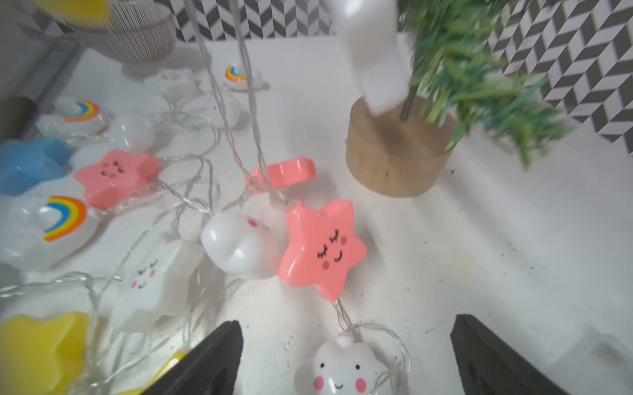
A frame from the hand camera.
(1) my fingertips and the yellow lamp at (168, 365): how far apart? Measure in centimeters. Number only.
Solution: 5.5
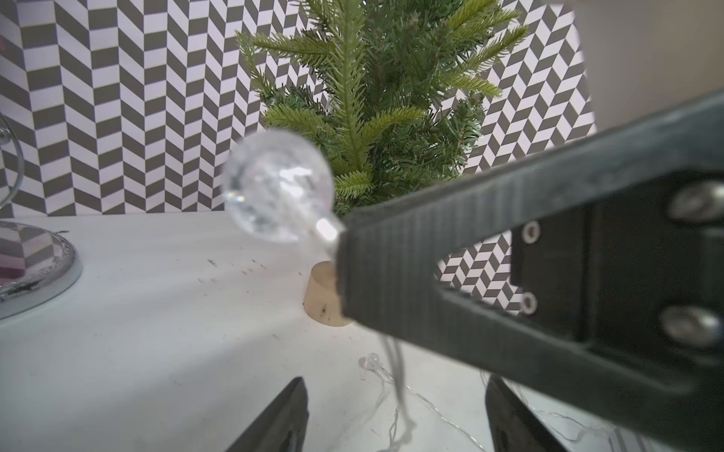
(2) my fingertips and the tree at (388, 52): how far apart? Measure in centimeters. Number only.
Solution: 24.0
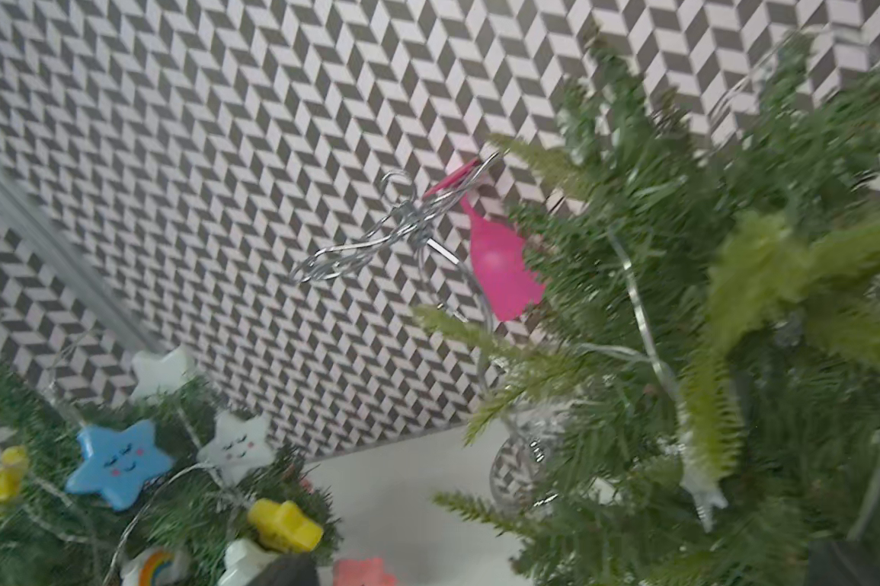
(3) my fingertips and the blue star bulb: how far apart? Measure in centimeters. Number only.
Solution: 40.3
